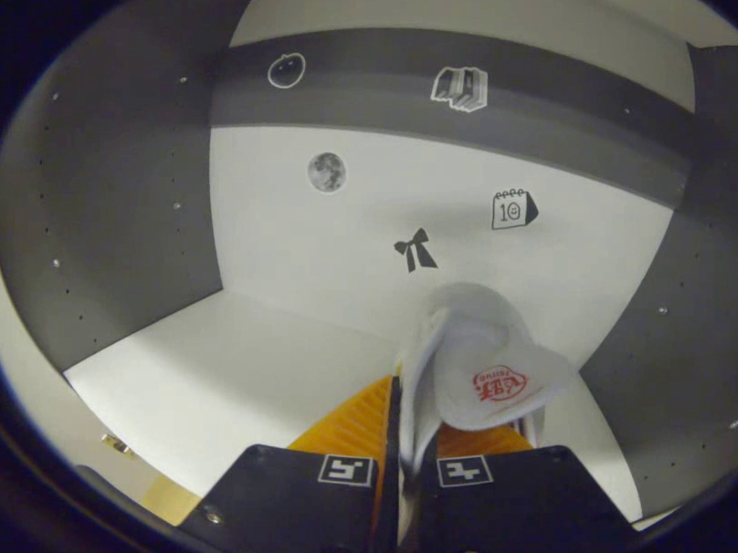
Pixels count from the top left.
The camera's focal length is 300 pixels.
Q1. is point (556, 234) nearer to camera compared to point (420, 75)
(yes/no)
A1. no

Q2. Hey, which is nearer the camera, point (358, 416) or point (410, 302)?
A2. Going with point (358, 416).

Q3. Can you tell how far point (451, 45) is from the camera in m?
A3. Roughly 0.162 m.

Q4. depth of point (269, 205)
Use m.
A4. Approximately 0.293 m.

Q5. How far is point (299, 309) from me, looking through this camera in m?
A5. About 0.360 m.

